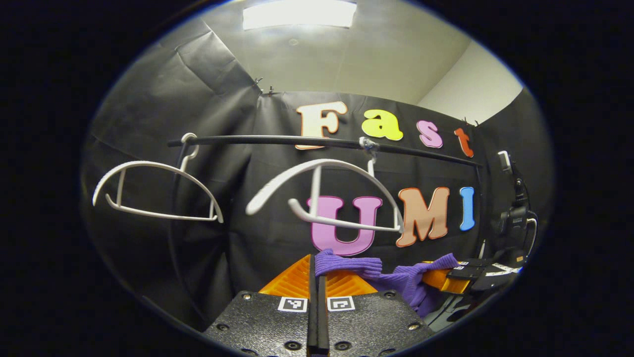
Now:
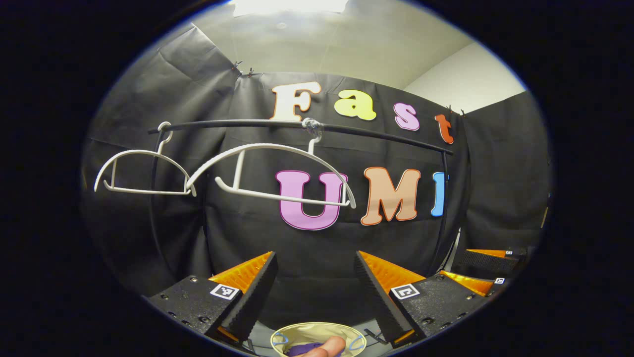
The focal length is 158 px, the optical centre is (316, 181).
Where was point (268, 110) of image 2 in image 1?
[294, 132]
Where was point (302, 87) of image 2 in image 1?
[328, 107]
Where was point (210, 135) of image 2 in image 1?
[235, 156]
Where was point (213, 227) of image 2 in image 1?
[237, 254]
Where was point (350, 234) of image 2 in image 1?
[385, 257]
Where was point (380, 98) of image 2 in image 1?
[403, 117]
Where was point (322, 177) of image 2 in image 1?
[356, 202]
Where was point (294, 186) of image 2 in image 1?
[329, 211]
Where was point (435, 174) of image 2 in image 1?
[461, 190]
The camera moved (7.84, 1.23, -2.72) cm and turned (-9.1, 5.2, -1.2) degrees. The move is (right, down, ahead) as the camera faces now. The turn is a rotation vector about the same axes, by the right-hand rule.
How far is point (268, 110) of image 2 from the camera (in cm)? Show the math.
Match in image 1: (294, 132)
Lens distortion: too large to triangulate
Depth by eye ≈ 68.9 cm
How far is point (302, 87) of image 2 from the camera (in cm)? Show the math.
Match in image 1: (328, 107)
Lens distortion: too large to triangulate
Depth by eye ≈ 69.5 cm
